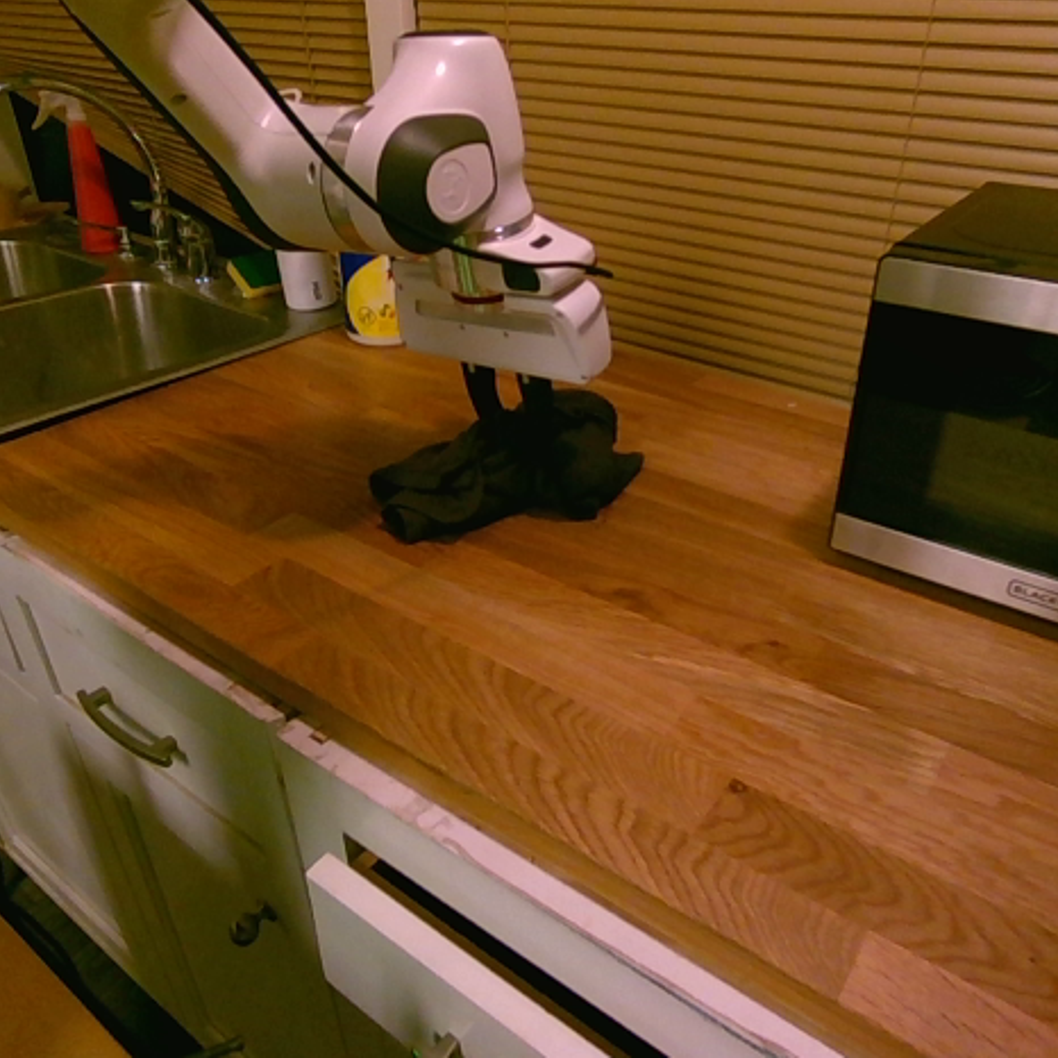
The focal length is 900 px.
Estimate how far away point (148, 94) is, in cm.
53.3
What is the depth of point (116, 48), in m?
0.490
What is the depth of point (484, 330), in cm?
72.6
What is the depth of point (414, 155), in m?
0.547
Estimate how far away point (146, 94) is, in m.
0.534
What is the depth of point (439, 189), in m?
0.565
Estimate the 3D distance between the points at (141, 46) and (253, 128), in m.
0.103
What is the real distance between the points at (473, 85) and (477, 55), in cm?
1.9
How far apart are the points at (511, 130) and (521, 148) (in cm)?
1.8
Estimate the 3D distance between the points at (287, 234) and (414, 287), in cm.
14.4
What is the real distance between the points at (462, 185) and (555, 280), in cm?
10.0
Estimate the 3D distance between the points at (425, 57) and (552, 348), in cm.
21.9
